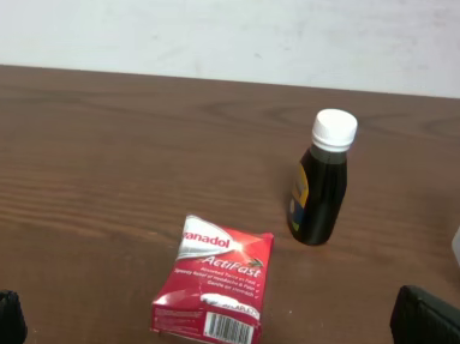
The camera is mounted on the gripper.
Suppose the bottle at x=320, y=183 is to be moved into the red Panadol packet at x=208, y=303's column of the photo. Is the needed shift toward the left? Answer in JSON. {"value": "yes"}
For a narrow frame that holds only half the photo, left or right, which half should go in so the bottle at x=320, y=183 is included? Answer in JSON. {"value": "right"}
